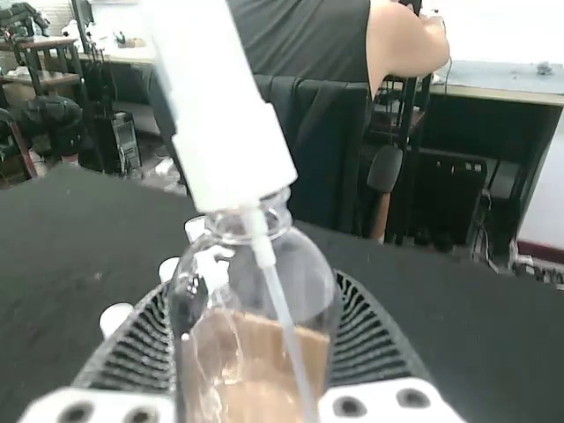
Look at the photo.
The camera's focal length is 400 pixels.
- depth of the surface at (337, 390)
- 7.8 centimetres.
- How distant is the surface at (420, 286) from the surface at (337, 390)?
- 36.1 centimetres.
- What's the camera depth reading for the surface at (118, 163)?
- 225.5 centimetres.
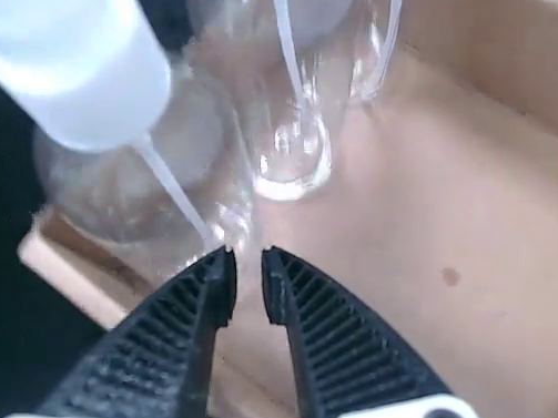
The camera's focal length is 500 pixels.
- depth of the surface at (353, 113)
- 19.7 centimetres.
- How distant is the surface at (353, 113) from the surface at (21, 148)?
- 12.8 centimetres.
- What's the camera depth reading for the surface at (73, 380)?
- 8.7 centimetres.
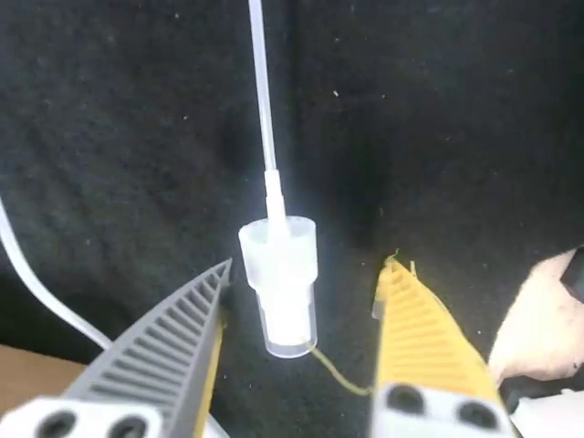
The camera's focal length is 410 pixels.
- depth of the surface at (107, 177)
- 14.2 centimetres.
- How distant is the surface at (280, 92) from the surface at (489, 201)?
- 7.9 centimetres.
- What's the camera depth reading for the surface at (280, 92)?
- 13.4 centimetres.
